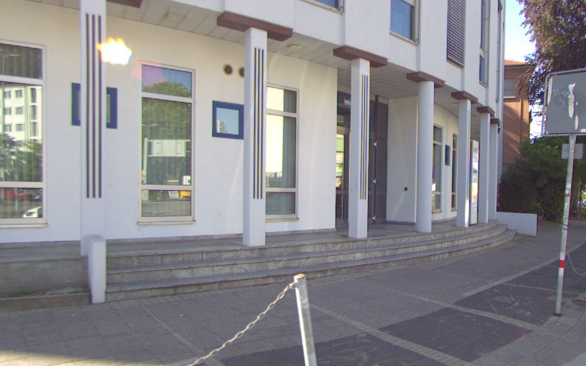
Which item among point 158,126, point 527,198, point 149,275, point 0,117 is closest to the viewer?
point 149,275

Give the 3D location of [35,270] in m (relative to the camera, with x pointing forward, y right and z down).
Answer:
(6.06, -3.25, 1.09)

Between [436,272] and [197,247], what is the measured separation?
14.1 ft

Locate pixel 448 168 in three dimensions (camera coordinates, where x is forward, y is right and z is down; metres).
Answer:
(14.85, 5.25, -0.48)

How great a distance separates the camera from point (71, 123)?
728 cm

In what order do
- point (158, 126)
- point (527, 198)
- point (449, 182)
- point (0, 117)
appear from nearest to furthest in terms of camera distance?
point (0, 117) → point (158, 126) → point (449, 182) → point (527, 198)

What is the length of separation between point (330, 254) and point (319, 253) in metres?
0.30

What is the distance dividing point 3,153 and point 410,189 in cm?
957

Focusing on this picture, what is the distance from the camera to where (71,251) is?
22.2 feet

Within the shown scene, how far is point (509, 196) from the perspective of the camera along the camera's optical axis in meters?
23.4

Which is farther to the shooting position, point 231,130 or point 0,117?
point 231,130

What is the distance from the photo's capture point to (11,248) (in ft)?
23.1

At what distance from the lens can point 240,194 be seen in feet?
27.3

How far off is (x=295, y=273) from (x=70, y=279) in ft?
10.1

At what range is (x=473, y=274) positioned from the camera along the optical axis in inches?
309

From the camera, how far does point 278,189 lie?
9.44 metres

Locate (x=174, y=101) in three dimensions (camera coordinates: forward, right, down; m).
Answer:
(8.50, -2.12, -1.40)

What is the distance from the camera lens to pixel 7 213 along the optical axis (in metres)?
7.43

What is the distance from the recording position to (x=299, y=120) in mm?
9749

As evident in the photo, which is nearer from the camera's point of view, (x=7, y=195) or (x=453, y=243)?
(x=7, y=195)

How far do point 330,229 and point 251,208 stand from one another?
312 centimetres

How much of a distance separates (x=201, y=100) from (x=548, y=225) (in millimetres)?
18646

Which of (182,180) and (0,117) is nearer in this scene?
(0,117)
